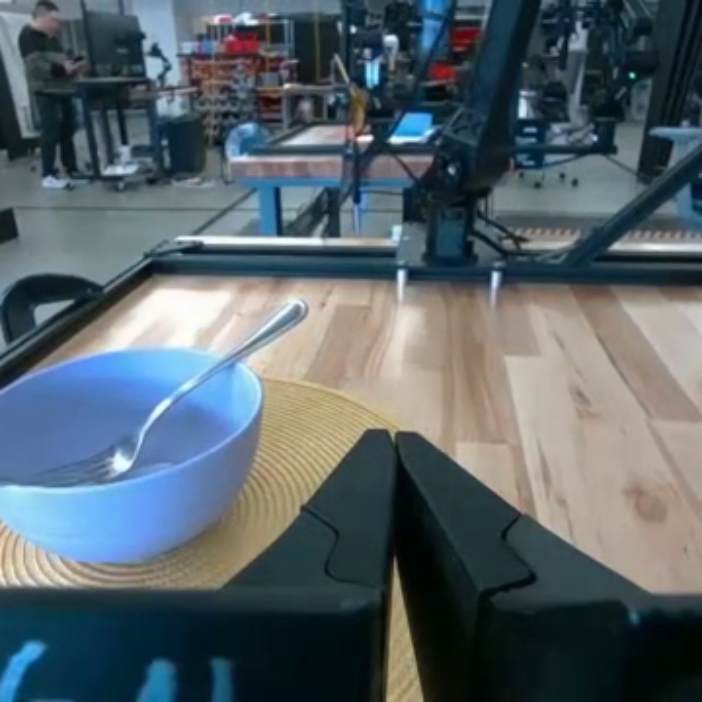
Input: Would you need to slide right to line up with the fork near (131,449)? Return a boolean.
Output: False
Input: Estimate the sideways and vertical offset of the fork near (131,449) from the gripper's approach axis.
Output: Left 140 millimetres and down 127 millimetres
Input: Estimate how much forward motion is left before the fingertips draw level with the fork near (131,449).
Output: Approx. 243 millimetres
